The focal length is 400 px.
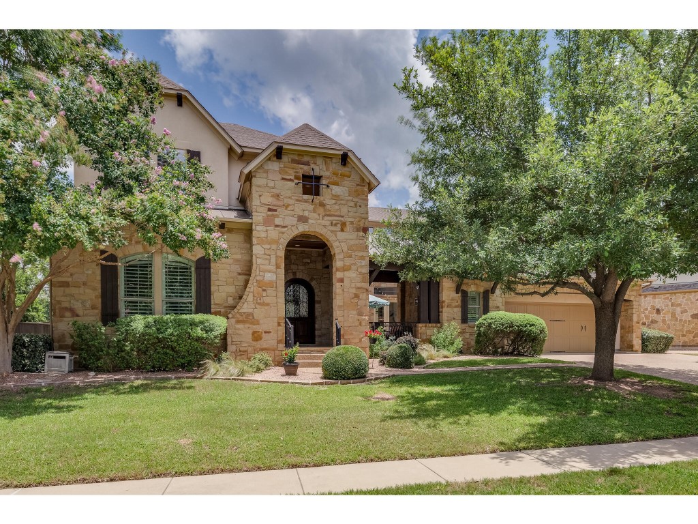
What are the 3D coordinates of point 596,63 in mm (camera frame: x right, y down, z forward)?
(5286, -4236, 8461)

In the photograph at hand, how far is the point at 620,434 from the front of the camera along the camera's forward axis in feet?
18.5

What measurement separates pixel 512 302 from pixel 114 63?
1667 cm

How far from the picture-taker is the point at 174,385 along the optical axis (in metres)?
9.01

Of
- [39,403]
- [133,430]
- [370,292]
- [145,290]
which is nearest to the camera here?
[133,430]

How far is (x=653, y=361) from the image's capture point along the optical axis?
13758 mm

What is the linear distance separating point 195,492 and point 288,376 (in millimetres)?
6334

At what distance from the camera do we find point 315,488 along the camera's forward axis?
12.9 ft

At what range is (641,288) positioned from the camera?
18.5 meters

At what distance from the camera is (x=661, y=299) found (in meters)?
20.0

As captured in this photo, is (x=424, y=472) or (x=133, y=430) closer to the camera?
(x=424, y=472)

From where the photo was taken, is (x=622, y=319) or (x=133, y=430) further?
(x=622, y=319)

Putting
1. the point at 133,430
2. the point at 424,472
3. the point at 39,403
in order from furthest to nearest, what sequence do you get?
the point at 39,403
the point at 133,430
the point at 424,472

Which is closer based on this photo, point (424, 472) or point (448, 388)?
point (424, 472)

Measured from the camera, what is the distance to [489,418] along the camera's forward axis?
21.0 ft

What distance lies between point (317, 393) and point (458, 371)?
4.37 m

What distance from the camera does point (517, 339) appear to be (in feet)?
48.5

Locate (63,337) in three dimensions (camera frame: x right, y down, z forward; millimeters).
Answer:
(-7833, 2068, 10859)

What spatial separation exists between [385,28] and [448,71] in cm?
411

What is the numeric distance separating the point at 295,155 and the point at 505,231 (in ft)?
23.2

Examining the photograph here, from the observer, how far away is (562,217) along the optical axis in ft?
22.5

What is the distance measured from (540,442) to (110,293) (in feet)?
36.5

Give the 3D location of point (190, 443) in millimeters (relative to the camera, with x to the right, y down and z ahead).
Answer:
(-2049, 2349, 5113)
